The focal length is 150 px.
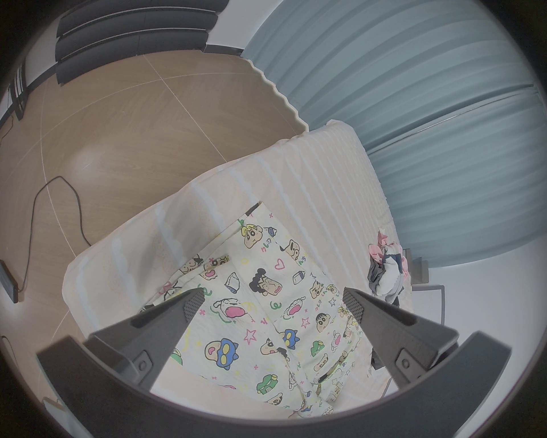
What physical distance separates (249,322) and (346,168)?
0.665 metres

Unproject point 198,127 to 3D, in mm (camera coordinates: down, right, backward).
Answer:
(-497, -408, -677)

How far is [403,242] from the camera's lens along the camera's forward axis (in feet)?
4.698

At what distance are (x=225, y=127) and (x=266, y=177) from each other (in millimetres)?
714

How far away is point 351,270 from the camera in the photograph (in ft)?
1.422

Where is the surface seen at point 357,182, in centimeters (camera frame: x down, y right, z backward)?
(-17.7, 40.5, -64.8)

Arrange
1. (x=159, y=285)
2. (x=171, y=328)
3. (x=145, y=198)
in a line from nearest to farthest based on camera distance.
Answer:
1. (x=171, y=328)
2. (x=159, y=285)
3. (x=145, y=198)

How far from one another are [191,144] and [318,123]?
3.952 ft

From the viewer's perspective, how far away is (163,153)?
0.545m

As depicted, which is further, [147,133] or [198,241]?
[147,133]

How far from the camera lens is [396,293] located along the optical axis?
1.694 feet

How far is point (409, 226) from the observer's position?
1.274 meters

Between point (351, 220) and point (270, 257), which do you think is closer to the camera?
point (270, 257)

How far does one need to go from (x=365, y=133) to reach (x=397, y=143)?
0.287 metres

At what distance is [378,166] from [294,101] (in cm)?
104.0

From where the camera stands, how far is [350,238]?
1.552 ft

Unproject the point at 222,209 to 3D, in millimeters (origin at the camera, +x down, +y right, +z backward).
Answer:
(-15, -83, -235)

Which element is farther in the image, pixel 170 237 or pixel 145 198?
pixel 145 198

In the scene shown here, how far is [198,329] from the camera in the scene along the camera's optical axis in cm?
15.9

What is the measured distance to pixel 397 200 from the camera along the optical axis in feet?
4.000

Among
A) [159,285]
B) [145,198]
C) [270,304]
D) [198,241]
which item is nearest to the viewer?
[159,285]

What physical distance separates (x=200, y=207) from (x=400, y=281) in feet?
2.684

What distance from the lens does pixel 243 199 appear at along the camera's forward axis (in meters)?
0.262
